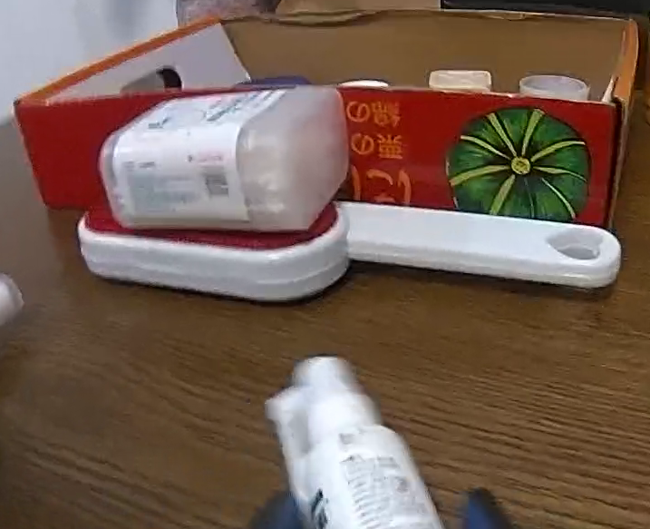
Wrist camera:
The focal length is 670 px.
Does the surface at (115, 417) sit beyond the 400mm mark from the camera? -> no
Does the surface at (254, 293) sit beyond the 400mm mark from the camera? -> no
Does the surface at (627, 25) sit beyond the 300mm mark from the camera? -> yes
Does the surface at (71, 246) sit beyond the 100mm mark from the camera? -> yes
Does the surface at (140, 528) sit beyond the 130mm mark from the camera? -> yes
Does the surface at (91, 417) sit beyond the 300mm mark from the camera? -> no
